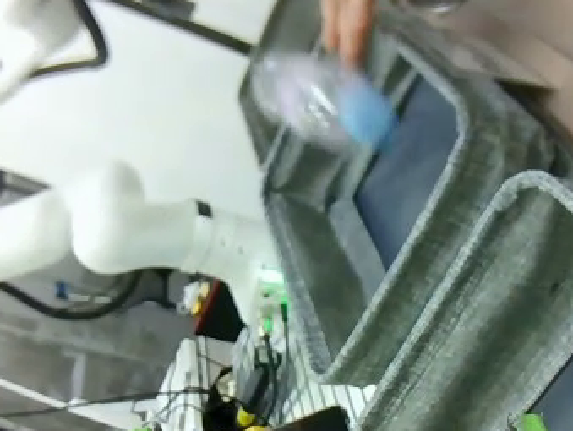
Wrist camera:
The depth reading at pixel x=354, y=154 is 63 cm.
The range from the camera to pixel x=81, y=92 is 155 cm.
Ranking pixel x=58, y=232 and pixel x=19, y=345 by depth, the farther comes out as pixel x=19, y=345.
